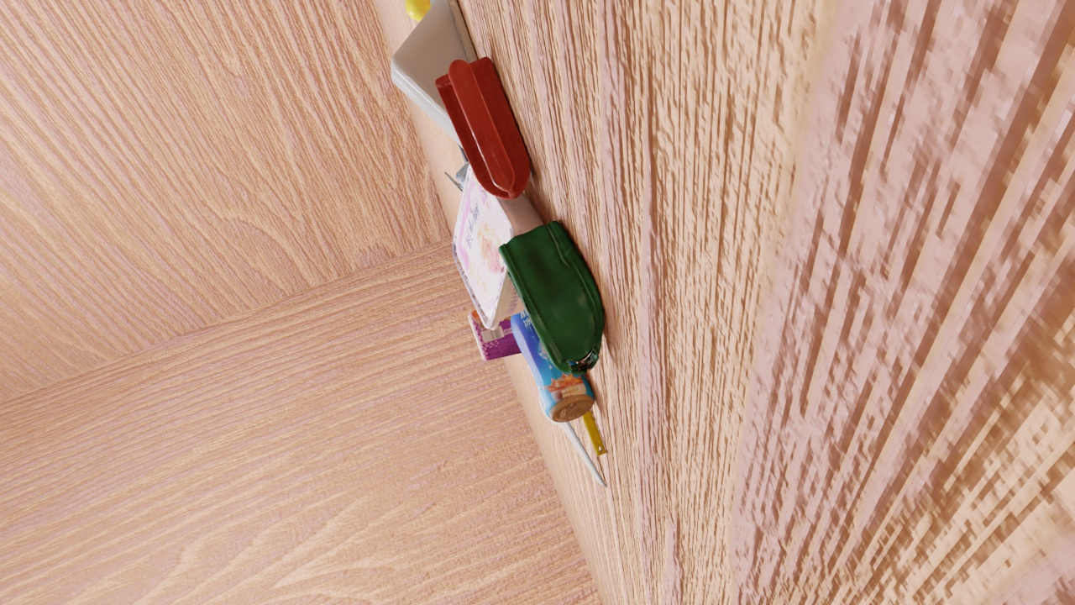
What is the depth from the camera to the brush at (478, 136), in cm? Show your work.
Edge pixels: (458, 59), (514, 198)
Real size across the view ≈ 15.3 cm
Apparent size = √((514 - 458)² + (198 - 59)²) = 150 px
Focal length ≈ 770 px
Distance from the camera = focal length · real size / apparent size = 770 · 15.3 / 150 = 78.5 cm
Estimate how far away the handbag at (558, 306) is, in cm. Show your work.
Edge pixels: (530, 230), (593, 366)
Real size across the view ≈ 14.7 cm
Apparent size = √((593 - 530)² + (366 - 230)²) = 150 px
Distance from the camera = focal length · real size / apparent size = 770 · 14.7 / 150 = 75.5 cm
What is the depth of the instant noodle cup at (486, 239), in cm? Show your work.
Edge pixels: (466, 166), (493, 329)
Real size across the view ≈ 18.9 cm
Apparent size = √((493 - 466)² + (329 - 166)²) = 165 px
Distance from the camera = focal length · real size / apparent size = 770 · 18.9 / 165 = 88.2 cm
